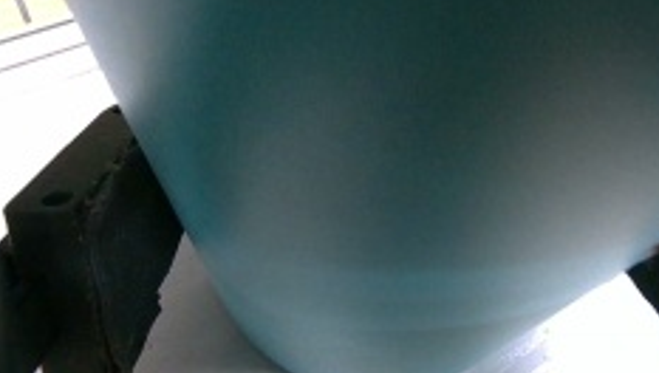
what depth is the spot at (41,272) at
2.9 inches.
the camera and the spot at (643,340) less than 2.4 inches apart?
No.
For the spot at (74,281) and the spot at (649,323), whose distance to the camera is larger?
The spot at (649,323).
For the spot at (43,300) and the spot at (193,272), which is farther from the camera?
The spot at (193,272).
If I'm looking through this camera, how far away is the spot at (4,182)?
5.2 inches.
What's the distance between the spot at (41,272) and the spot at (649,323)?
4.2 inches.
Measure the spot at (4,182) to the spot at (43,300), straight line.
2.7 inches.
